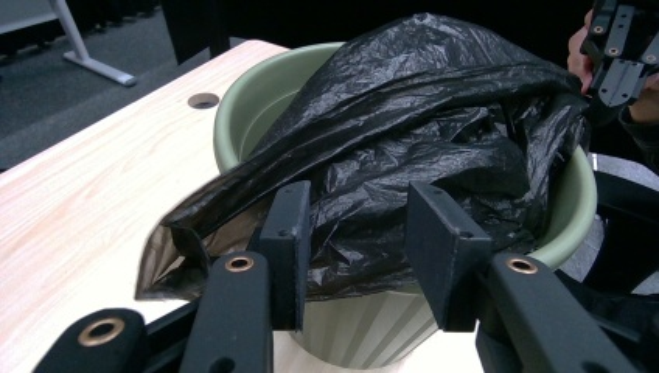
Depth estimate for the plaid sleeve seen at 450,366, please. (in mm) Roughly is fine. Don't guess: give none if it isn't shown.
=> none
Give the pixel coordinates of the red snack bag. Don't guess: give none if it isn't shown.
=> none
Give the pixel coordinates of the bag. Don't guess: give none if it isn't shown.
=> 435,101
